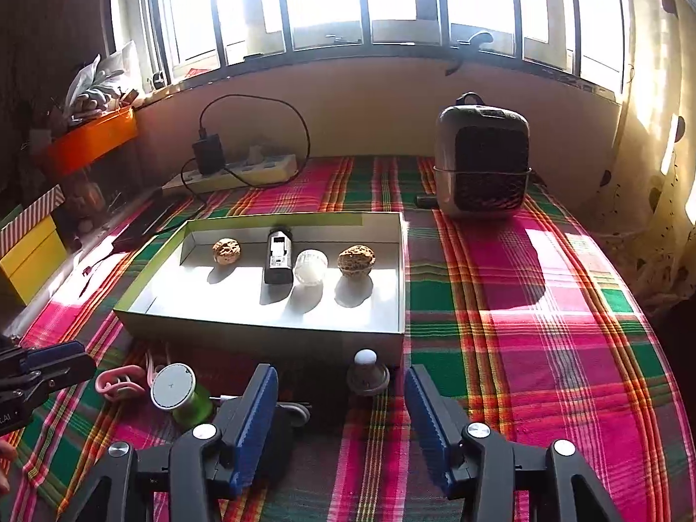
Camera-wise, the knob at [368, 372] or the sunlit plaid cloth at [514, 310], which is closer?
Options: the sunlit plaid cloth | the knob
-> the knob
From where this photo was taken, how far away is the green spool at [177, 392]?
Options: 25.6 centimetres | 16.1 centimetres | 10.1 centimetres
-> 16.1 centimetres
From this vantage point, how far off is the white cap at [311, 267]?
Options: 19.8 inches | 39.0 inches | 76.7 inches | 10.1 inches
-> 10.1 inches
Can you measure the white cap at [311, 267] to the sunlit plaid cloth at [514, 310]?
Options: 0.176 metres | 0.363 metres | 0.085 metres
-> 0.176 metres
